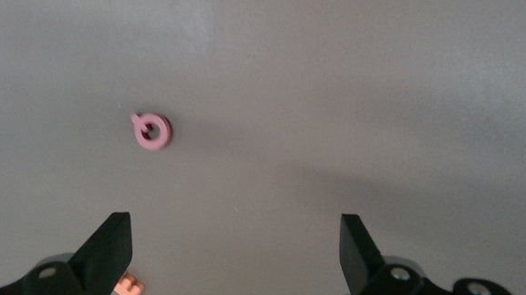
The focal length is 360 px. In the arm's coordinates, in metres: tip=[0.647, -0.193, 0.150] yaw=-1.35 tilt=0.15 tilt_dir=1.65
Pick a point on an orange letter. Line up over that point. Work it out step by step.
Orange letter: pixel (129, 288)
Where the gripper would land: (272, 156)
Error right in the picture ≈ -0.143 m
Error up in the picture ≈ -0.135 m
Picture right, in the arm's axes = (cos(yaw), sin(yaw)) = (cos(-1.35), sin(-1.35)) = (0.219, -0.976)
Picture up, in the arm's axes = (-sin(yaw), cos(yaw)) = (0.976, 0.219)
Move = error right × picture right + error up × picture up = -0.143 × (0.219, -0.976) + (-0.135) × (0.976, 0.219) = (-0.163, 0.110) m
Target = tip + move = (0.647, -0.193) + (-0.163, 0.110) = (0.484, -0.083) m
Distance to move = √((-0.163)² + 0.110²) = 0.197 m
Lined up already (within 0.02 m)? 0.197 ≥ 0.02, so no
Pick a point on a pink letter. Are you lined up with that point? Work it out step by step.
Pink letter: pixel (152, 131)
Where the gripper would land: (272, 156)
Error right in the picture ≈ -0.113 m
Error up in the picture ≈ 0.021 m
Picture right, in the arm's axes = (cos(yaw), sin(yaw)) = (cos(-1.35), sin(-1.35)) = (0.219, -0.976)
Picture up, in the arm's axes = (-sin(yaw), cos(yaw)) = (0.976, 0.219)
Move = error right × picture right + error up × picture up = -0.113 × (0.219, -0.976) + 0.021 × (0.976, 0.219) = (-0.004, 0.115) m
Target = tip + move = (0.647, -0.193) + (-0.004, 0.115) = (0.643, -0.078) m
Distance to move = √((-0.004)² + 0.115²) = 0.115 m
Lined up (within 0.02 m)? 0.115 ≥ 0.02, so no
